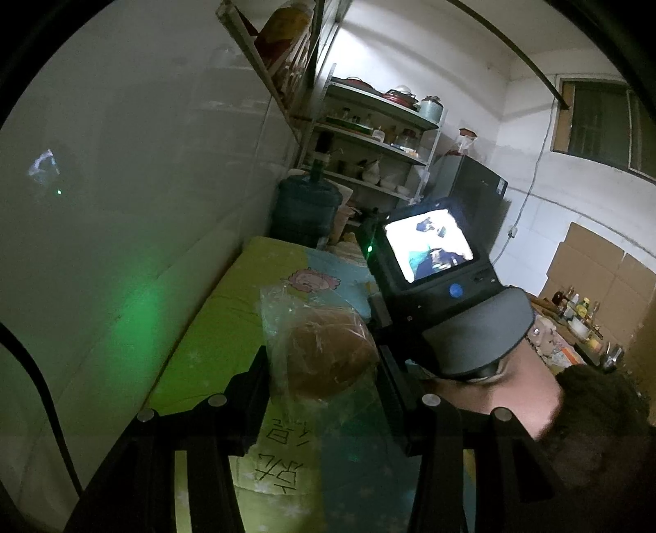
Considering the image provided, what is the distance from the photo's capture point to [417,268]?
0.159 metres

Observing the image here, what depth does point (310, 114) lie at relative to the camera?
1686 mm

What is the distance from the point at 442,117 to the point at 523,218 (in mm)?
1122

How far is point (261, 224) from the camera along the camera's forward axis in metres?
0.702

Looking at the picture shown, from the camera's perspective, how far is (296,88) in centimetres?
45.6

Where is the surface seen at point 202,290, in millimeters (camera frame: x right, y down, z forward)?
(-138, 4, 260)

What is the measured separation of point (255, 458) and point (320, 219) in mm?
939

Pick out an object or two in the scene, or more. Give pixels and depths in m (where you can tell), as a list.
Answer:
- clear plastic bag (324, 353)
- pale wall (123, 164): 0.078 m

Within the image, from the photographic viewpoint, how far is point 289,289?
0.333m

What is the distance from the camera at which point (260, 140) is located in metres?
0.353

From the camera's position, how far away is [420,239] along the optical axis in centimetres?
16.4

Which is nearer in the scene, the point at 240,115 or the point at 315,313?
the point at 315,313

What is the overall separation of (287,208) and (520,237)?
78.56 inches

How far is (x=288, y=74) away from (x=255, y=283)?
1.160ft

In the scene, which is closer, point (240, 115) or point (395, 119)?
point (240, 115)

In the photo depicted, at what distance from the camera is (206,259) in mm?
259

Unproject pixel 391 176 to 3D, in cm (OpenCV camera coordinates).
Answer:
(55.4, -92.4, 192.3)

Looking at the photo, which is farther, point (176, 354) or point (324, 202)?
point (324, 202)
